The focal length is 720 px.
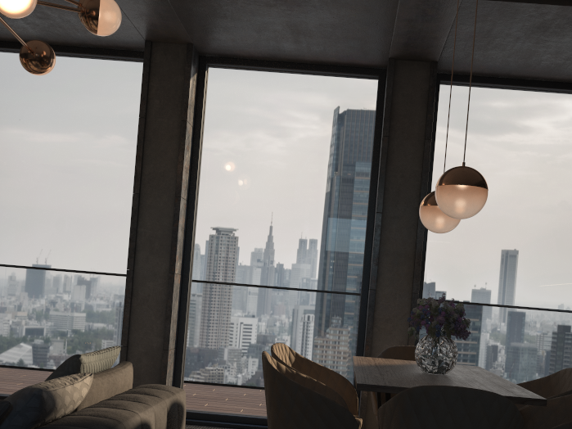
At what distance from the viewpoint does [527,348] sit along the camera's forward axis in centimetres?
570

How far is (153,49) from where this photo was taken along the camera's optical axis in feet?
19.5

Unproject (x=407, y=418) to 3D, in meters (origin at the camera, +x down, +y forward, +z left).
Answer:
(0.71, 2.46, -0.42)

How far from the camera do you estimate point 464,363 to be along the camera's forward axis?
5727 mm

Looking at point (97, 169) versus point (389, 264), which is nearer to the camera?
point (389, 264)

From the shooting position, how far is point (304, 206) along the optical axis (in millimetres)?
5986

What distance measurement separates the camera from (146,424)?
115 inches

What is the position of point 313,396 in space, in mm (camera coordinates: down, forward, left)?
(769, 2995, -113)

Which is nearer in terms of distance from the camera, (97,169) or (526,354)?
(526,354)

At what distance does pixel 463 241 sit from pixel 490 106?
113cm

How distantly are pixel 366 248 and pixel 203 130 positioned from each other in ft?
5.44

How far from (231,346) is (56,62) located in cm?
276

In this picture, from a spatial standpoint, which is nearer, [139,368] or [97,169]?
[139,368]

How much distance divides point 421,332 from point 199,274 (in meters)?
1.88

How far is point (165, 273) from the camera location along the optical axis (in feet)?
18.8

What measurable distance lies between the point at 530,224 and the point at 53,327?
158 inches

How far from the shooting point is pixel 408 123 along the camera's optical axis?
5725 mm

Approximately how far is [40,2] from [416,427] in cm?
263

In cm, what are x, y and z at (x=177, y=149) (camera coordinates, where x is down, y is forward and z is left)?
(-50, 585, 85)

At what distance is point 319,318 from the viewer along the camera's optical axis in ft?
19.2

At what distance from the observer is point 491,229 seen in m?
5.84
